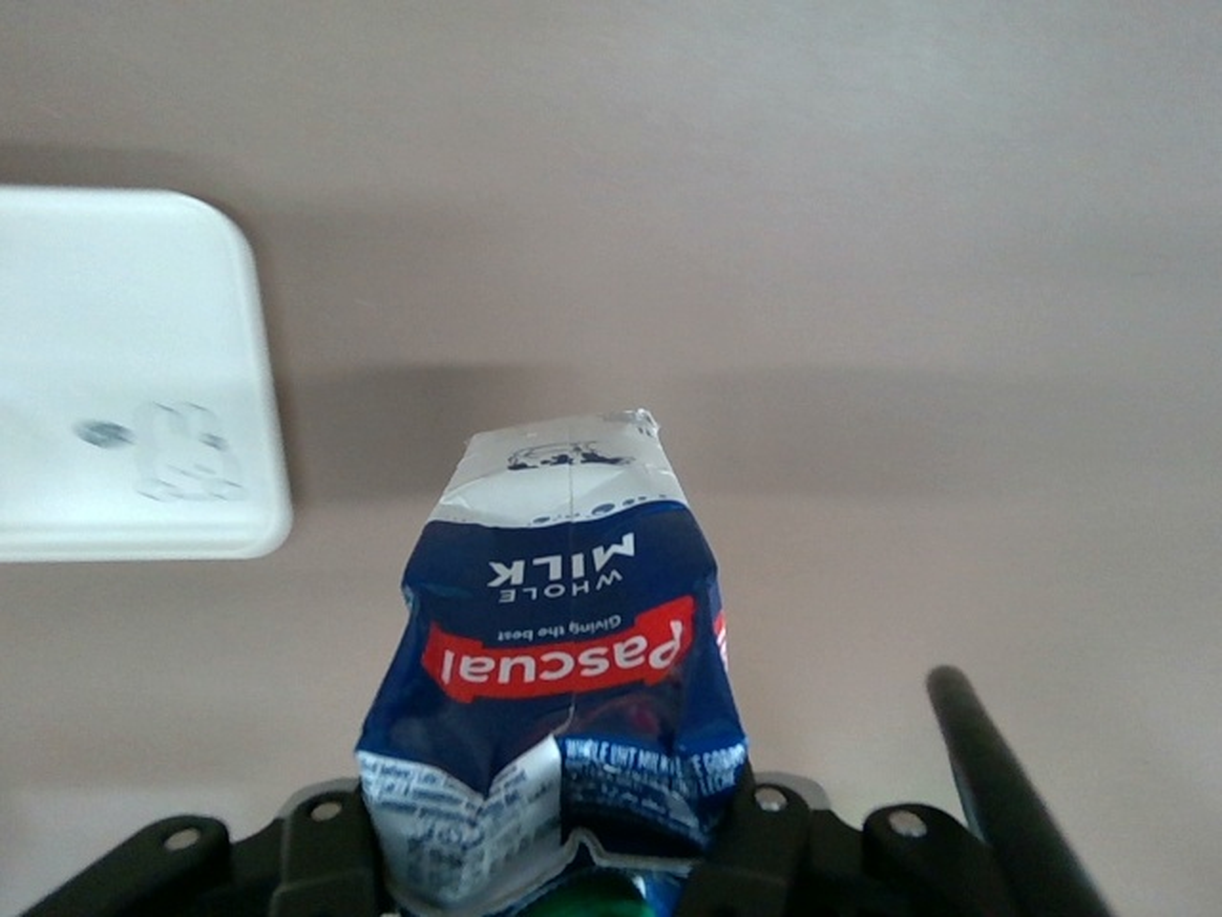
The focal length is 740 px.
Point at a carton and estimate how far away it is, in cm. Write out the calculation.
Location: (562, 642)
Endpoints: (372, 710), (725, 647)
Apparent span = sqrt((725 - 372)**2 + (710 - 647)**2) = 359 px
Actual span ~ 6.1 cm
Depth = focal length * actual span / apparent span = 740 * 6.1 / 359 = 12.6 cm
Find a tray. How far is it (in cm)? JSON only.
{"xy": [134, 346], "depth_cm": 41.5}
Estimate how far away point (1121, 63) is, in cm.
40.0
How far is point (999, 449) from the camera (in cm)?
49.0
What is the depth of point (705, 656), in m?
0.129
